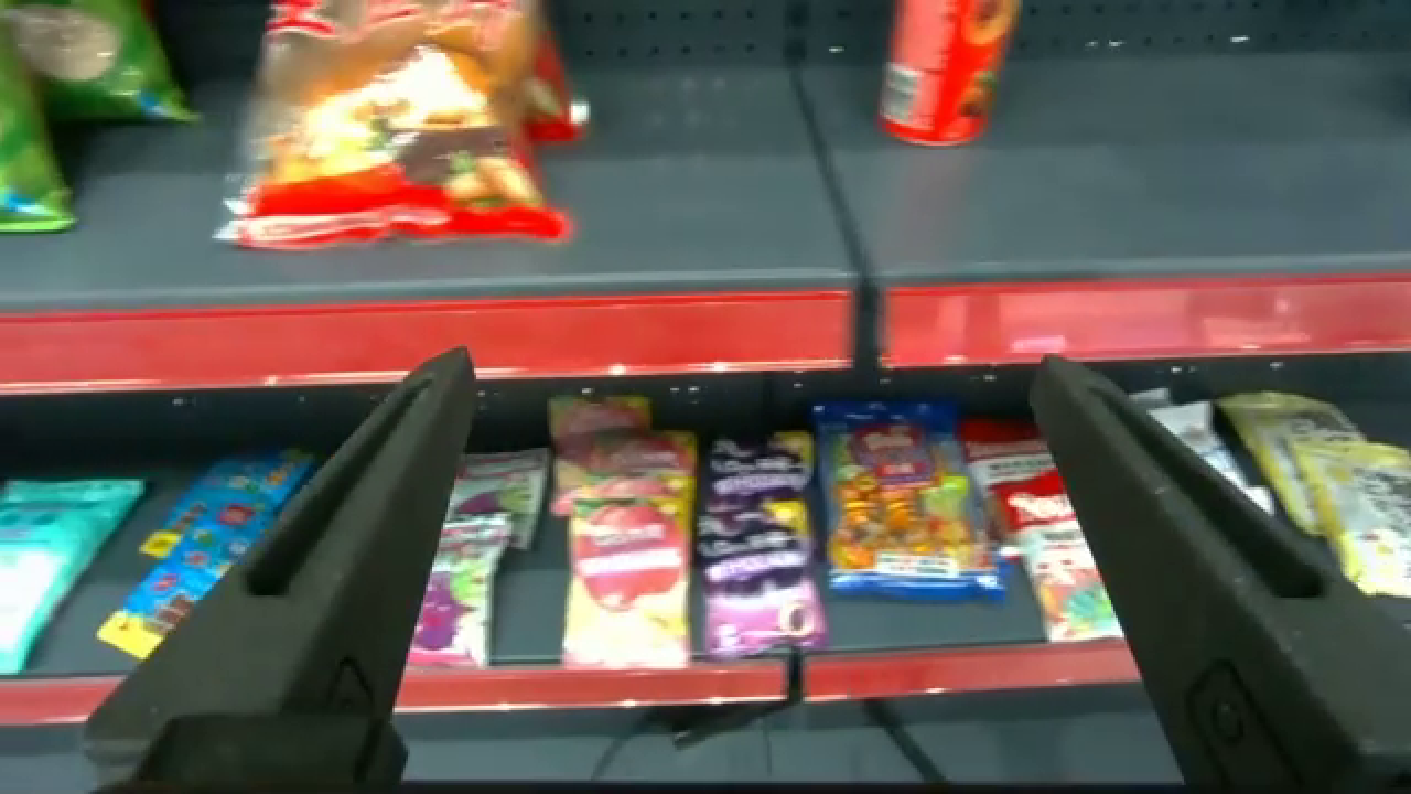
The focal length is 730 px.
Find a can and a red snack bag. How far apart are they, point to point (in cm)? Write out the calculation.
Can: pixel (938, 78), depth ~ 43.2 cm
Red snack bag: pixel (389, 142), depth ~ 37.3 cm
Difference across the image ~ 30.8 cm
Depth difference = 43.2 - 37.3 = 5.9 cm
Total distance = sqrt(difference across the image**2 + depth difference**2) = sqrt(30.8**2 + 5.9**2) = 31.4 cm
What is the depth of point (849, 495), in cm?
71.0
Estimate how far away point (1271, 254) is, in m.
0.358
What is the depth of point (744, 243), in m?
0.374
